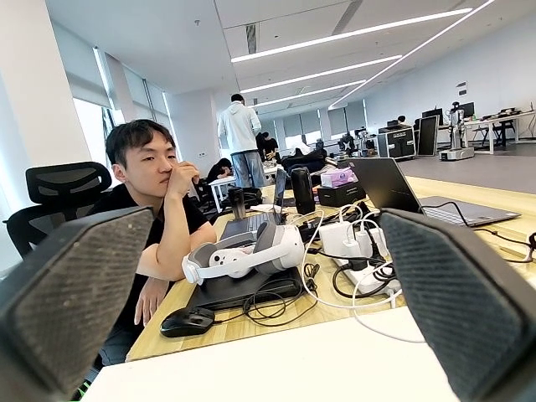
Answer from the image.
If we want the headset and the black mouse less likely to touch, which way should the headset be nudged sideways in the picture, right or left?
right
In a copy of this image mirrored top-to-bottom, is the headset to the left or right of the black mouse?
right
